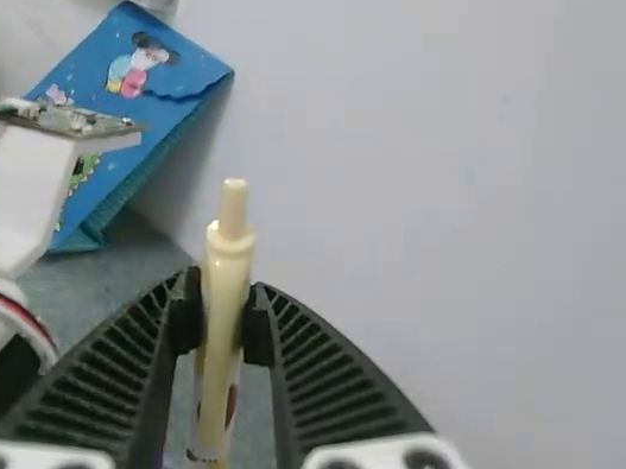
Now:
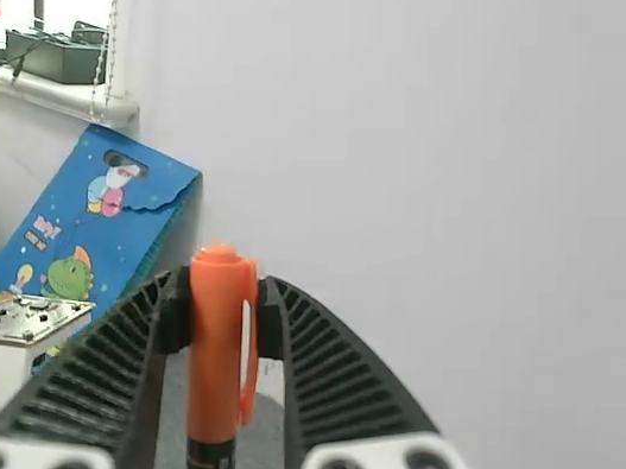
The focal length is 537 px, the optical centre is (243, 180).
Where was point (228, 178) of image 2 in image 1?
[262, 81]
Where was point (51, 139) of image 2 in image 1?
[77, 10]
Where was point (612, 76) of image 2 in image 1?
out of view
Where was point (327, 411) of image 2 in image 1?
on the gripper
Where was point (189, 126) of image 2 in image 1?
[231, 19]
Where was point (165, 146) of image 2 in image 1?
[200, 37]
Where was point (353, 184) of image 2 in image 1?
[397, 108]
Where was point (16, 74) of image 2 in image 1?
out of view
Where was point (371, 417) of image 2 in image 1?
on the gripper
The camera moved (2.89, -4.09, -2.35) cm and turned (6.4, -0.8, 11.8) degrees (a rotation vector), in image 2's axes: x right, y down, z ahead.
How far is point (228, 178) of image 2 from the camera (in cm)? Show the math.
Same point in image 1: (262, 81)
Lens distortion: small
Corrected for the turn = (262, 81) rotated by (-6.4, 0.8, -11.8) degrees = (255, 139)
Parallax in y = 139 - 178 = -39 px
Pixels from centre = 139 - 180 = -41 px
Depth = (focal length * move down - pixels from centre * move ahead) / parallax = (537 * (-4.09) - (-41) * (-2.35)) / (-39) = (-2196.33 - 96.35) / (-39) = -2292.68 / (-39) = 58.8 cm
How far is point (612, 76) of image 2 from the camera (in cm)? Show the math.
Same point in image 1: out of view, so can't triangulate
Estimated depth ~ 36.9 cm
